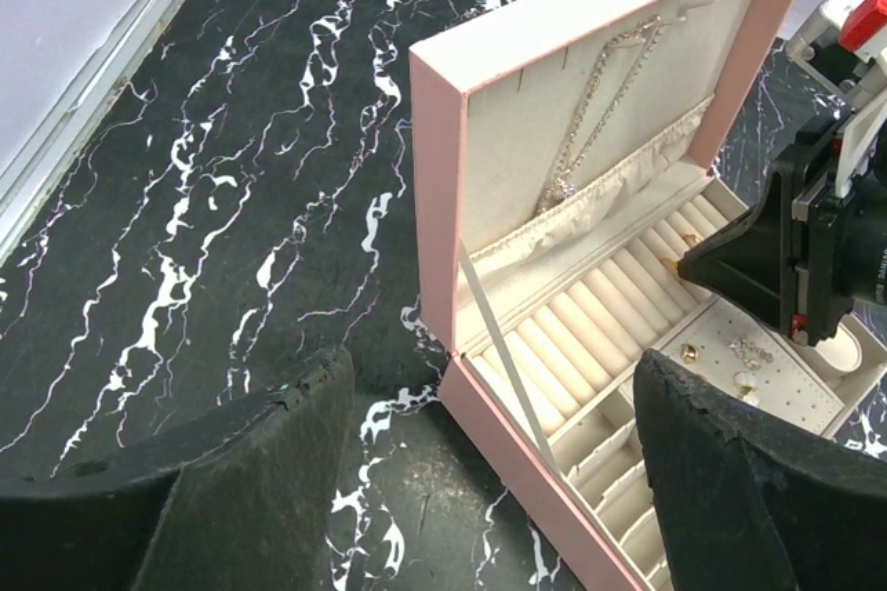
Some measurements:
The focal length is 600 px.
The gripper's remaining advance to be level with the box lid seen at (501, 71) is 0.089 metres.
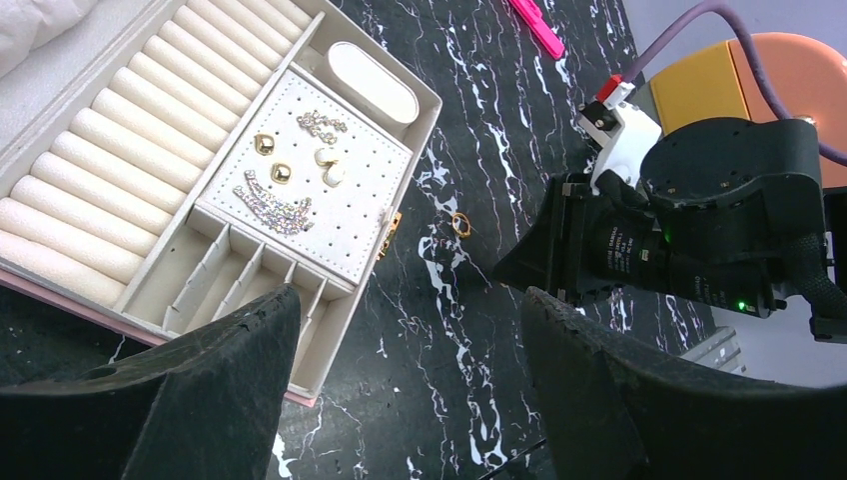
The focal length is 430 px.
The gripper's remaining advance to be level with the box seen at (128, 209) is 0.062 metres.
